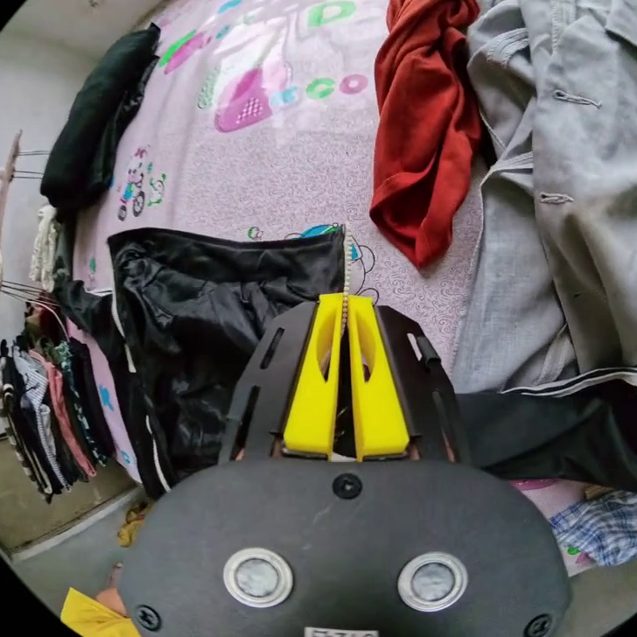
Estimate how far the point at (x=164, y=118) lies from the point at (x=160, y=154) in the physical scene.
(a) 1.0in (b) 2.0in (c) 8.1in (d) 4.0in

(d)

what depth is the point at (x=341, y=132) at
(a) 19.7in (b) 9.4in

(b)

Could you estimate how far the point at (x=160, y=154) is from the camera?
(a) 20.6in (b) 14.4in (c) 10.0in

(b)

